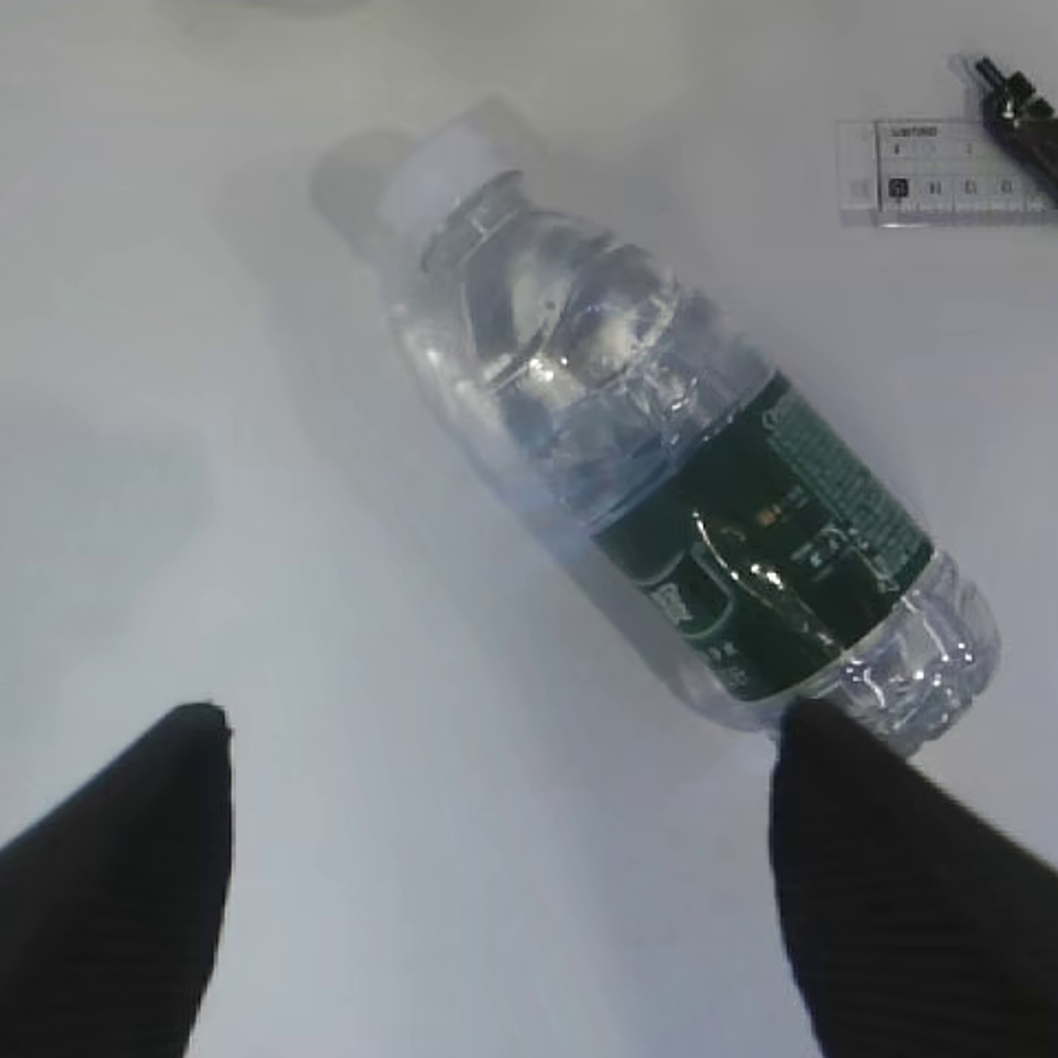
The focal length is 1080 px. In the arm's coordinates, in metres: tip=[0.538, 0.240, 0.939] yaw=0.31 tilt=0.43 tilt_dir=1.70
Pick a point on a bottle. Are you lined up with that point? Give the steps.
Bottle: at (587, 375)
Going straight down, the gripper lands at: (441, 649)
Offset right in the picture ≈ 0.029 m
Offset up in the picture ≈ 0.065 m
Picture right, in the arm's axes = (cos(yaw), sin(yaw)) = (cos(0.31), sin(0.31)) = (0.952, 0.305)
Picture up, in the arm's axes = (-sin(yaw), cos(yaw)) = (-0.305, 0.952)
Move = offset right × picture right + offset up × picture up = 0.029 × (0.952, 0.305) + 0.065 × (-0.305, 0.952) = (0.008, 0.071) m
Goal = tip + move = (0.538, 0.240) + (0.008, 0.071) = (0.546, 0.311) m
Length of the move = √(0.008² + 0.071²) = 0.071 m
Lined up (within 0.02 m)? 0.071 ≥ 0.02, so no
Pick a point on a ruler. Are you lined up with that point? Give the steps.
Ruler: at (911, 175)
Going straight down, the gripper lands at: (441, 649)
Offset right in the picture ≈ 0.126 m
Offset up in the picture ≈ 0.130 m
Picture right, in the arm's axes = (cos(yaw), sin(yaw)) = (cos(0.31), sin(0.31)) = (0.952, 0.305)
Picture up, in the arm's axes = (-sin(yaw), cos(yaw)) = (-0.305, 0.952)
Move = offset right × picture right + offset up × picture up = 0.126 × (0.952, 0.305) + 0.130 × (-0.305, 0.952) = (0.080, 0.162) m
Goal = tip + move = (0.538, 0.240) + (0.080, 0.162) = (0.618, 0.402) m
Length of the move = √(0.080² + 0.162²) = 0.181 m
Lined up (within 0.02 m)? 0.181 ≥ 0.02, so no
